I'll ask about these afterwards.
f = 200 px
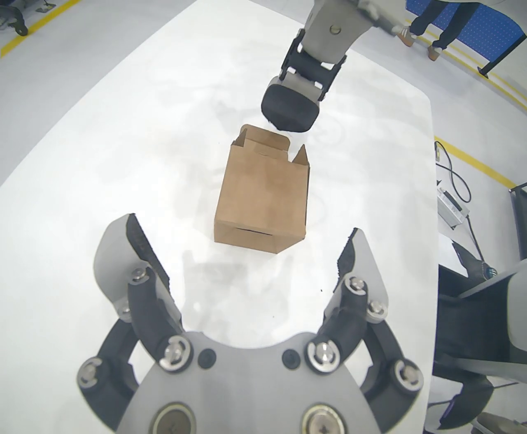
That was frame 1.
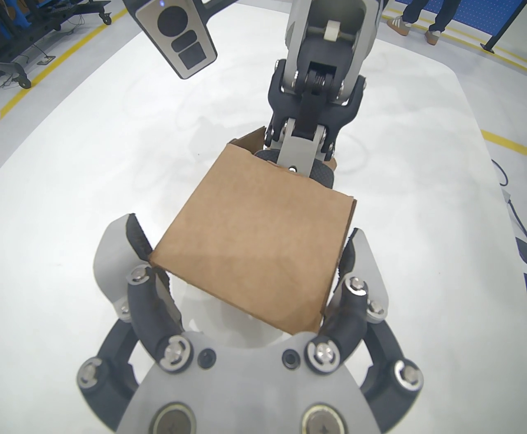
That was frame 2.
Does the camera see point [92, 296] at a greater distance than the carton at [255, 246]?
Yes

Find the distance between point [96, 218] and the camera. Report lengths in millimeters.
About 176 mm.

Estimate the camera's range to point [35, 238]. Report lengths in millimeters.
About 163 mm.

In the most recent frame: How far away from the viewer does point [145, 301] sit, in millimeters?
70 mm.

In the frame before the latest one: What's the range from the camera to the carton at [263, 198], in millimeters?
176 mm or so.

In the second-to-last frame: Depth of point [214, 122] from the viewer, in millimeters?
293 mm from the camera.

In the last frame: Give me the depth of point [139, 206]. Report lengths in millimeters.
Roughly 185 mm from the viewpoint.

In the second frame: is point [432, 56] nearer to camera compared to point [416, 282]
No

